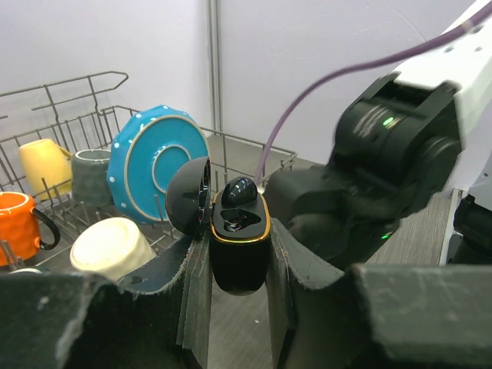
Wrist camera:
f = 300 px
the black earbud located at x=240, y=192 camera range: 5 inches
